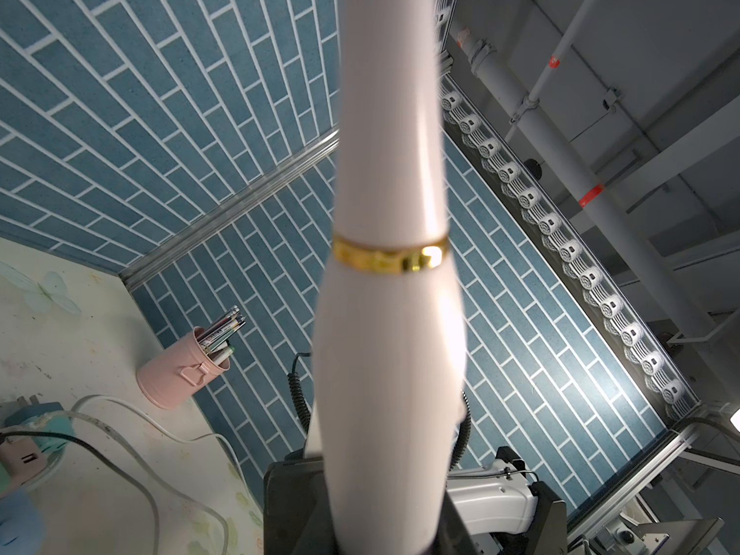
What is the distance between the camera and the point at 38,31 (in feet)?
1.280

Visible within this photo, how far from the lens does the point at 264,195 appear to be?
0.806 meters

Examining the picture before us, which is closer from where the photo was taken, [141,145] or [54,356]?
[54,356]

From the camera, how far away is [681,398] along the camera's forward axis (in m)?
0.706

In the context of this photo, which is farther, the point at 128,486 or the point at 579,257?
the point at 579,257

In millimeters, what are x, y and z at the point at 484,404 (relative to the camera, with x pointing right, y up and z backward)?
(261, -272, -714)

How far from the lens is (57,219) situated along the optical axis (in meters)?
0.556

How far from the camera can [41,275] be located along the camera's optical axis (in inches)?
20.45

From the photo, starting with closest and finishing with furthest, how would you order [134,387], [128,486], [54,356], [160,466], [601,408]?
[128,486] → [54,356] → [160,466] → [134,387] → [601,408]

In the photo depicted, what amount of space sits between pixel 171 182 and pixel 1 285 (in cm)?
28.7

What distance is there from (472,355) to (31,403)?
715mm

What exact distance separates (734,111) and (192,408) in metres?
2.322

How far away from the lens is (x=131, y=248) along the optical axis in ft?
2.313

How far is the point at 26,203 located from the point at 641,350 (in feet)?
3.881

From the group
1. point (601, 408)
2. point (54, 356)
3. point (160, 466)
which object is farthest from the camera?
point (601, 408)

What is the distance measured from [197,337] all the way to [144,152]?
29.8cm

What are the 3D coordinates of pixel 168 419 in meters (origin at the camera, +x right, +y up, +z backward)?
(-0.340, -0.226, -0.554)

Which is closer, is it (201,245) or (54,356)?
(54,356)

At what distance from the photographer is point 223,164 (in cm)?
69.6

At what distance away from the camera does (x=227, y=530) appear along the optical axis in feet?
1.666

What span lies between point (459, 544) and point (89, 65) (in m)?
0.598

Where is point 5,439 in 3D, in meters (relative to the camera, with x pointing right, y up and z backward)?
(-0.268, -0.112, -0.244)

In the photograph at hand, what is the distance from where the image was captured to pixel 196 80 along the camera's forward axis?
536mm
